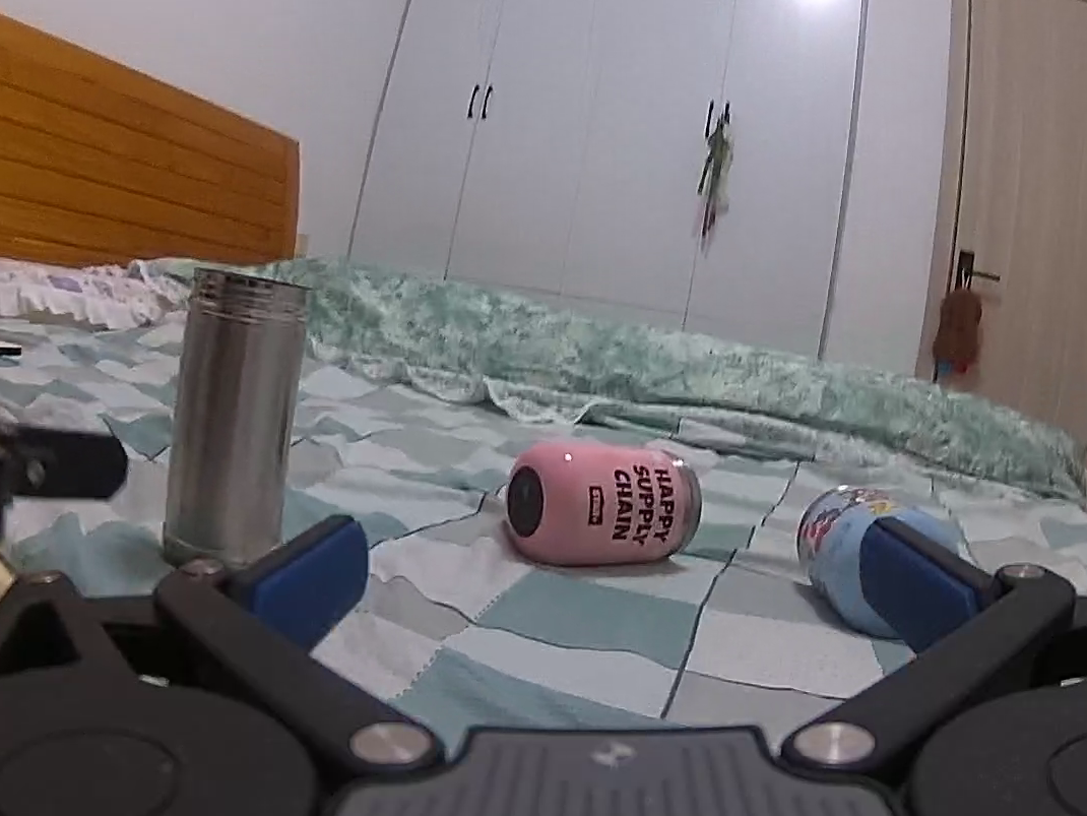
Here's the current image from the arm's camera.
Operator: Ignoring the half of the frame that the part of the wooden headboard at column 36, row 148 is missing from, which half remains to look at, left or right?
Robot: left
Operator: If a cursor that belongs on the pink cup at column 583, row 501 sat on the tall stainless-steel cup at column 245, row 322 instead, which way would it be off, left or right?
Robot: left
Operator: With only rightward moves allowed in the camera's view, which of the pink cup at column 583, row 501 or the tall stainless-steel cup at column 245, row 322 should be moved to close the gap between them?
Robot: the tall stainless-steel cup
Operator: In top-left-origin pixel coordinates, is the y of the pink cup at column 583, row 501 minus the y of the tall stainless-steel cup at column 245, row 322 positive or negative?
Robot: positive
